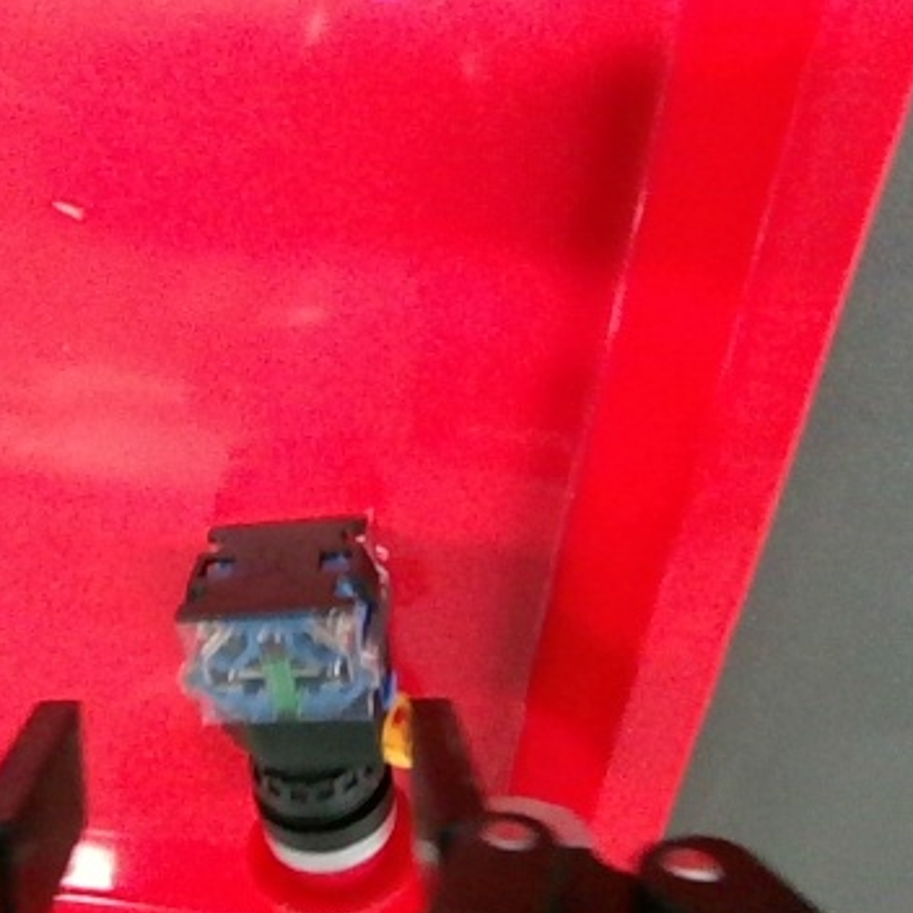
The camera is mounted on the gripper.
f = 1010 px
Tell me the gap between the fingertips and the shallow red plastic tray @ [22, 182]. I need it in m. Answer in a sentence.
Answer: The distance from the fingertips to the shallow red plastic tray @ [22, 182] is 0.108 m.
